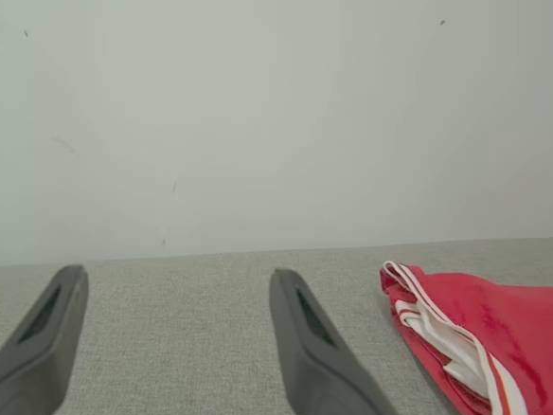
* **the spot at <507, 261> camera depth (cm):** 45.2
* **the spot at <127, 30> camera depth (cm):** 61.0
* **the spot at <410, 285> camera depth (cm):** 31.9
* **the spot at <230, 269> camera depth (cm):** 42.4
* **the spot at <163, 233> camera depth (cm):** 72.8
* **the spot at <87, 353> camera depth (cm):** 29.6
* **real distance the spot at <230, 269> to the spot at <87, 353> (cm):** 15.9
